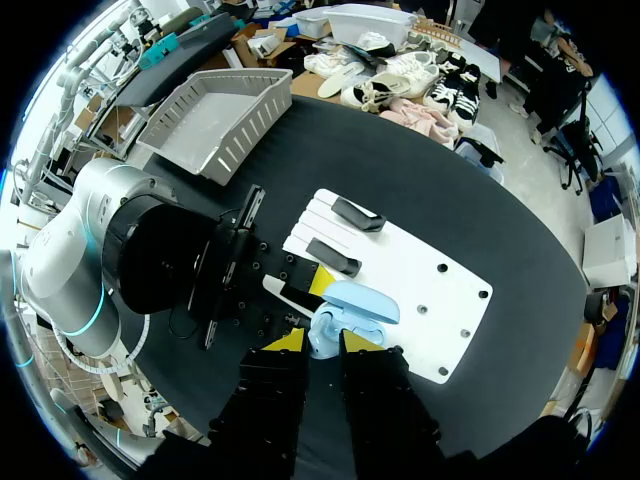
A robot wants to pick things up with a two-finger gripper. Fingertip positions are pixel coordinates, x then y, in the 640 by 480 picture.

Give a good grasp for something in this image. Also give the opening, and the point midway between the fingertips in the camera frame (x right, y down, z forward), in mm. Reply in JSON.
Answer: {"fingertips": [[348, 234], [364, 206]], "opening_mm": 44, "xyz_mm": [42, -40, 269]}

